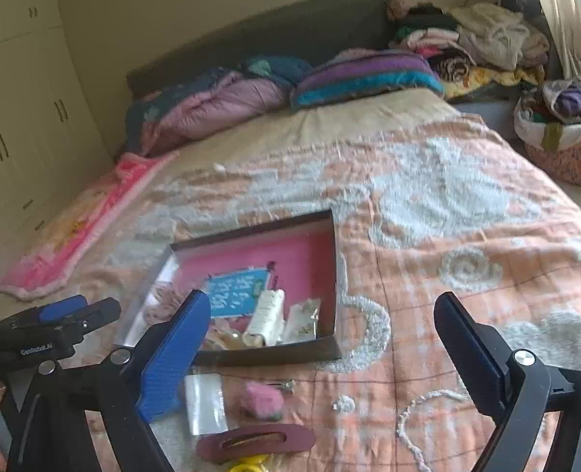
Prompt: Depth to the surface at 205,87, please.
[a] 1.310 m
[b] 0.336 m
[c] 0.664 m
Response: [a] 1.310 m

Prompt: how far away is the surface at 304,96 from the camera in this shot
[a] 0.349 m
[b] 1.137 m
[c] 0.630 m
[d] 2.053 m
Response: [b] 1.137 m

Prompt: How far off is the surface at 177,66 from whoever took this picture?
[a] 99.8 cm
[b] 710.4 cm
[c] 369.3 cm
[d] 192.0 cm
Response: [d] 192.0 cm

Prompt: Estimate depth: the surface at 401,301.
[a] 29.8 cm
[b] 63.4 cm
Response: [a] 29.8 cm

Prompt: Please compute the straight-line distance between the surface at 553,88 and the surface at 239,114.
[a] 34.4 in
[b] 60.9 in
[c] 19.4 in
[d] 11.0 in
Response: [b] 60.9 in

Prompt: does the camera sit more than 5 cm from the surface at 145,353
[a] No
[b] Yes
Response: [b] Yes

